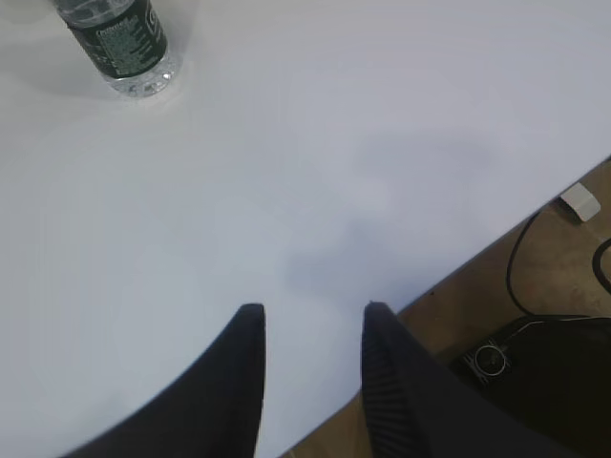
**Is the point at 520,99 nearer than 610 millimetres to the camera or not? Write 1 for yes and 0 for no.**
1

**What is the depth value of the point at 430,86?**
roughly 375 millimetres

**Work out how far the point at 499,216 is from the camera's viewpoint.**
roughly 328 millimetres

**The point at 516,246 is how far from the camera?**
roughly 1117 millimetres

**What's the depth of the point at 186,310 in this frame?**
roughly 318 millimetres

**what is distance of the point at 468,47 to the camera**
roughly 387 millimetres

